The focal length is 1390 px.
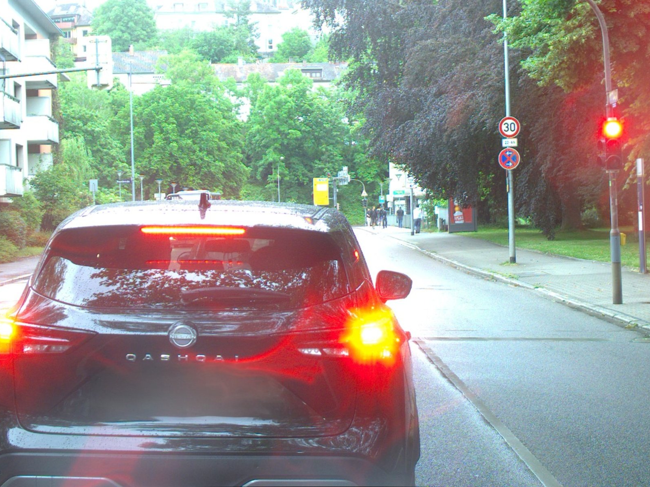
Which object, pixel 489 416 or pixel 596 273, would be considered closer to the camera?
pixel 489 416

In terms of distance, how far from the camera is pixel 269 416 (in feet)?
16.9

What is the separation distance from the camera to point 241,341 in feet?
16.9

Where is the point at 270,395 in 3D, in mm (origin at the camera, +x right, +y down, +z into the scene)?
(-201, 557, 5114)

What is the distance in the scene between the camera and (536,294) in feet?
89.2

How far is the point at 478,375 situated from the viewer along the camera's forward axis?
1375 cm

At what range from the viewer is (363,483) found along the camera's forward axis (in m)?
5.14

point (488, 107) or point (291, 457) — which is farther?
point (488, 107)

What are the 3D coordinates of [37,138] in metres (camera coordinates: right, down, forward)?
(-13.31, -4.82, 64.41)

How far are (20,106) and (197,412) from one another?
49.9 meters

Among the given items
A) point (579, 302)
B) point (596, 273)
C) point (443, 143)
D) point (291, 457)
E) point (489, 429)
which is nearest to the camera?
point (291, 457)

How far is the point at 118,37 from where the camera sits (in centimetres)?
3546

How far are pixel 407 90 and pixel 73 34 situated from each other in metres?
25.3

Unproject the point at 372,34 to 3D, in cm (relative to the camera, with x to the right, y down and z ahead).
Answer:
(216, -939, 6297)

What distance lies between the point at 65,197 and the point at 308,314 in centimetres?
6056

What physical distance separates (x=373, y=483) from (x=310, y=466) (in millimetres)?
257

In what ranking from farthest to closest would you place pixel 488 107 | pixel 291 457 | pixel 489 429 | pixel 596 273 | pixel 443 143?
pixel 443 143
pixel 488 107
pixel 596 273
pixel 489 429
pixel 291 457

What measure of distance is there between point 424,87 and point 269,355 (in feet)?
177

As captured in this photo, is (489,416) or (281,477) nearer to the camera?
(281,477)

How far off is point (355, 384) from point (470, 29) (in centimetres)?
5367

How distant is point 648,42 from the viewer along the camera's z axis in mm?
32498

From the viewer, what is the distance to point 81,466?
515 cm

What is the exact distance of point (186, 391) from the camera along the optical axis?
513cm
